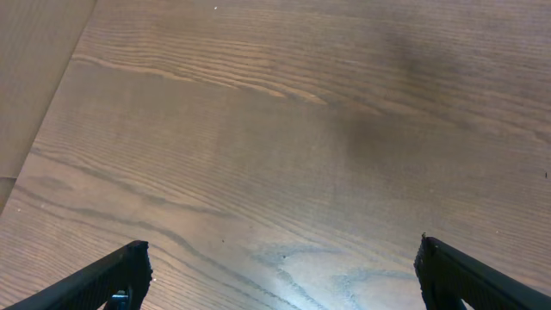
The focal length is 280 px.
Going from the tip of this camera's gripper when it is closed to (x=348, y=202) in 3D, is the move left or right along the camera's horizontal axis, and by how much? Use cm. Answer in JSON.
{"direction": "right", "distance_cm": 8.9}

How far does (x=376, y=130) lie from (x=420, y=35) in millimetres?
145

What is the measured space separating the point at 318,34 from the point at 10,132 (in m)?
0.57

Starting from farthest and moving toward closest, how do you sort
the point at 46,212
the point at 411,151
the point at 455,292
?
the point at 46,212 → the point at 411,151 → the point at 455,292

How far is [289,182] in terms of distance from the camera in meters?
0.37

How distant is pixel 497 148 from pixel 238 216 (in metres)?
0.33

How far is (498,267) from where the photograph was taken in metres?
0.29

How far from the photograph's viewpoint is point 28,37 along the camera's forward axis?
19.72 inches

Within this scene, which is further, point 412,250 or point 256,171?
point 256,171

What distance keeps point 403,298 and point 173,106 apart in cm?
41.7

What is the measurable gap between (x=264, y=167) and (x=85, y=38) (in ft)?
1.54

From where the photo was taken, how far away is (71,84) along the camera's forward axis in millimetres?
529

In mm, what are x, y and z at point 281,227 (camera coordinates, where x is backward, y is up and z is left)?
(-362, -93, -6)

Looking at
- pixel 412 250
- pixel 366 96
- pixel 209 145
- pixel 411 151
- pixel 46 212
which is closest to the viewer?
pixel 412 250

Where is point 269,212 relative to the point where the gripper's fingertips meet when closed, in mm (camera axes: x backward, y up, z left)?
(-277, -41, 10)

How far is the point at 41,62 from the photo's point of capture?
519 mm

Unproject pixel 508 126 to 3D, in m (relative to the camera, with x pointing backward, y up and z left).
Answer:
(-0.322, 0.034, -0.269)

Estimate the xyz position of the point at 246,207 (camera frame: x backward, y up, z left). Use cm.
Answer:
(-38.1, -7.1, 4.2)

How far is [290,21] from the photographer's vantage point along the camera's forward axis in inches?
17.03

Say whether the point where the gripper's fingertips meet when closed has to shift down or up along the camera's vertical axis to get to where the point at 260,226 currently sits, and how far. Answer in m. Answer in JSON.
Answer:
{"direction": "down", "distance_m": 0.059}

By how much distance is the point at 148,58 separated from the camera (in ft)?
1.61

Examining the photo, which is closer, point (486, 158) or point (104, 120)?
point (486, 158)

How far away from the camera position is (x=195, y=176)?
0.41 metres

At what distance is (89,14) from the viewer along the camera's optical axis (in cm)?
56.2

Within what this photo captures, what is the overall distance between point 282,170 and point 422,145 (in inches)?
7.00

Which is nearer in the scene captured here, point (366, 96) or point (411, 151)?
point (411, 151)

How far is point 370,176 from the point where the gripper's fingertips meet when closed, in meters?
0.28
